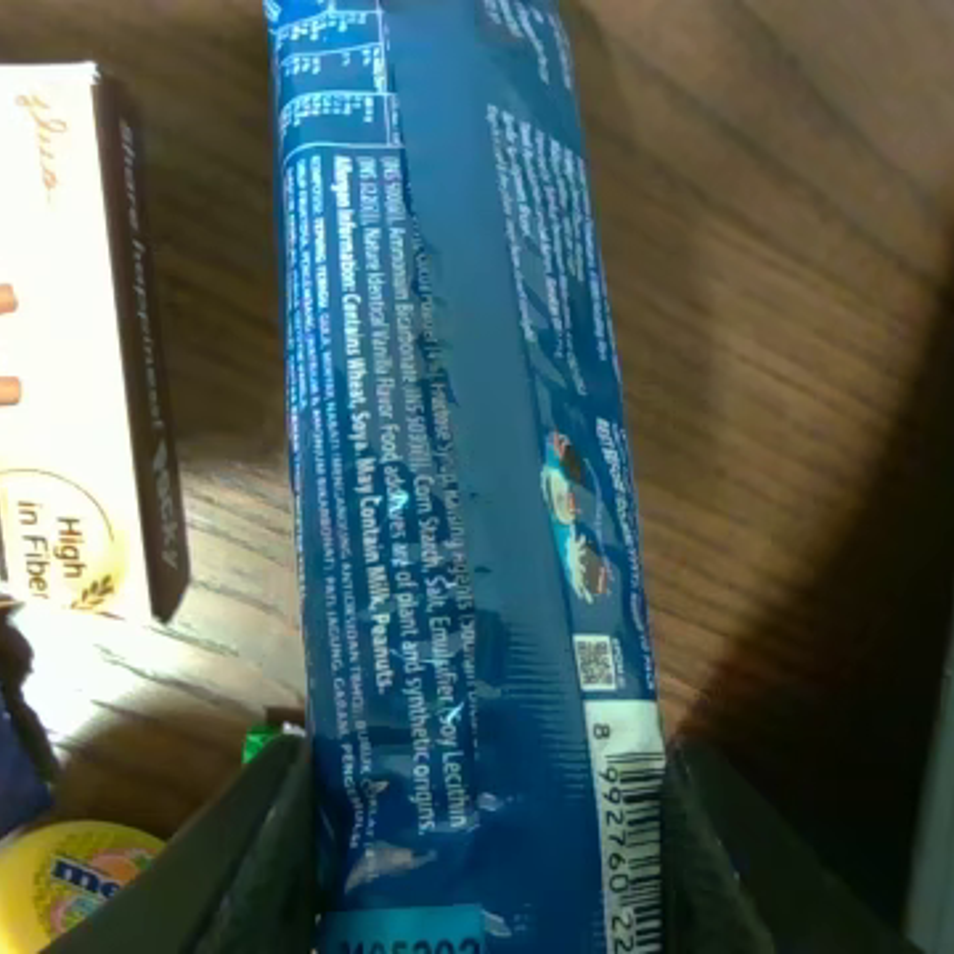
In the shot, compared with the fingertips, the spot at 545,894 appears lower.
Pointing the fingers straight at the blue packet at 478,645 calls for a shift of 1mm right and 21mm up.
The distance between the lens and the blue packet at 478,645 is 84mm.
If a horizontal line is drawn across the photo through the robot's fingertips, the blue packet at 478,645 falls above it.
